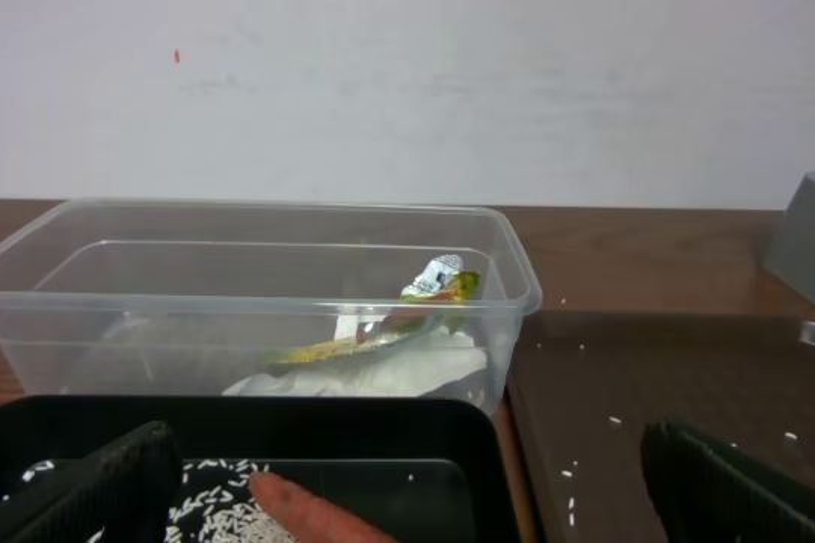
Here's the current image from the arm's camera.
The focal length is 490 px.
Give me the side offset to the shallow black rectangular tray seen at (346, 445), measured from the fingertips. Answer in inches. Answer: 1.5 in left
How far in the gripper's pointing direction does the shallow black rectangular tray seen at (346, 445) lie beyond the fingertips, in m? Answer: 0.138 m
